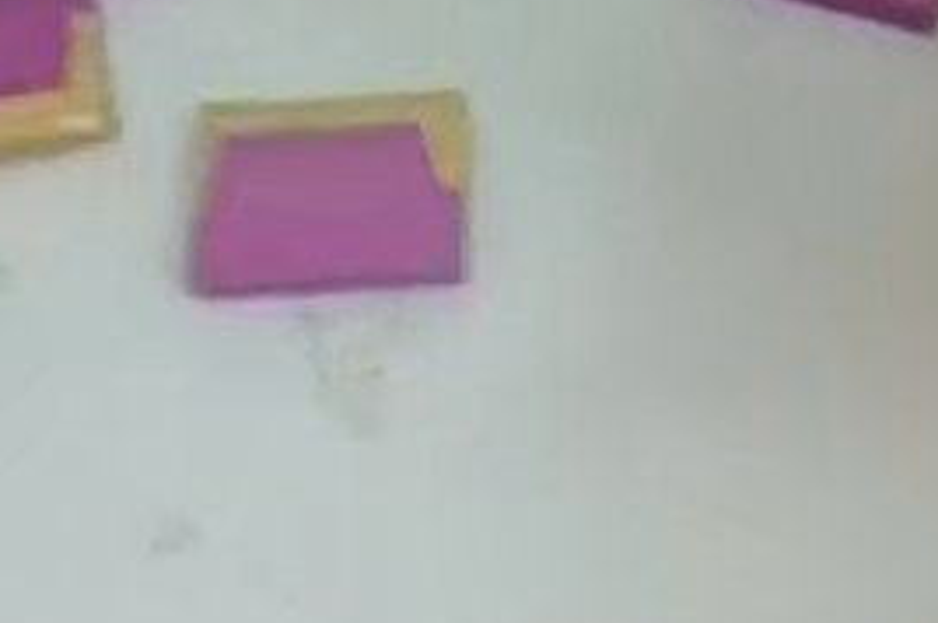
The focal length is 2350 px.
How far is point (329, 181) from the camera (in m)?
0.340
